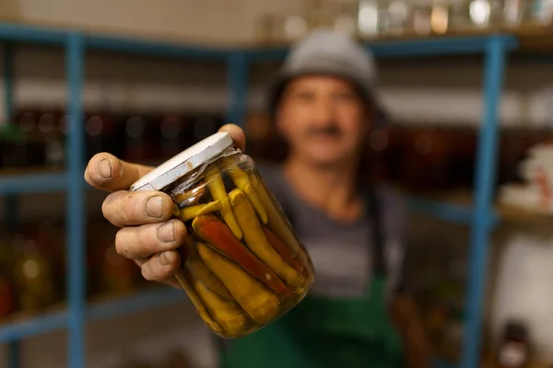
The camera is separated from the glass jar located at (231, 237) by 55.7cm.
The red pepper located at (236, 250) lies at a distance from the glass jar located at (231, 237) of about 1.0cm.
The depth of the red pepper located at (236, 250) is 56.0cm.
